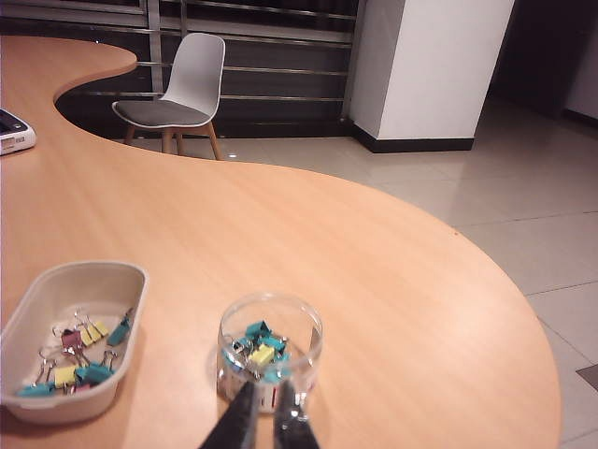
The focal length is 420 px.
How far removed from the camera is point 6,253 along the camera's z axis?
559mm

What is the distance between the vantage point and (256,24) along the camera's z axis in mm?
3214

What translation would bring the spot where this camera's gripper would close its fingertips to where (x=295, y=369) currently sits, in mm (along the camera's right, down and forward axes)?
(1, 90, 275)

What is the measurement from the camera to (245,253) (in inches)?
24.26

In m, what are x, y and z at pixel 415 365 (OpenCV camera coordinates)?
(0.120, 0.154, 0.463)

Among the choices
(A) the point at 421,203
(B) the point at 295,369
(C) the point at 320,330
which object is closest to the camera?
(B) the point at 295,369

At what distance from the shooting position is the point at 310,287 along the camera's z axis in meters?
0.563

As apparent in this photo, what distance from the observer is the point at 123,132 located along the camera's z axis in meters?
3.263

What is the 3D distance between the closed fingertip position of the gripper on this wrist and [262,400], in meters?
0.306

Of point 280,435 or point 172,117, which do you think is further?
point 172,117

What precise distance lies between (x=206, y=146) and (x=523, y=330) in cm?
294.2

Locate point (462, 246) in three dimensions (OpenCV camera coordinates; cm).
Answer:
(26.2, 3.8, 70.3)

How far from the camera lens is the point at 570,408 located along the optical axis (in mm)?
1455

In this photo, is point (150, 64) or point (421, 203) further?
point (150, 64)

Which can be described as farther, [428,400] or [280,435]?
[428,400]

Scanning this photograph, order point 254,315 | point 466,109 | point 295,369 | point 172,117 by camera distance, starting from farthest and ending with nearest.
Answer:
point 466,109 > point 172,117 > point 254,315 > point 295,369

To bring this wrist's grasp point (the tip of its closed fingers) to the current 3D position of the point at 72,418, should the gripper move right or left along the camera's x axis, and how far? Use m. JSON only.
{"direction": "left", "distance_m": 0.181}

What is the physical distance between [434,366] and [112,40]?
322.8 centimetres

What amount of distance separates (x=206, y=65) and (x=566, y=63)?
4.919 m

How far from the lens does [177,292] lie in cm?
52.7

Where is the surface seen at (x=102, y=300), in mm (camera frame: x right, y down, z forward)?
(-230, 88, 485)

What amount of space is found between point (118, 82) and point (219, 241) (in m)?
2.958

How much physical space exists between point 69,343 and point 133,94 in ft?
10.331

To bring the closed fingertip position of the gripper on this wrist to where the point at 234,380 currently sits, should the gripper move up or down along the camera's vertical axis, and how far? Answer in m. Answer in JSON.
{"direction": "down", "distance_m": 0.102}

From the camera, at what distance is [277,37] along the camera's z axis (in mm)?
3309

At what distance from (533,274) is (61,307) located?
2254 mm

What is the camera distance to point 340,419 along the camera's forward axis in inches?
15.53
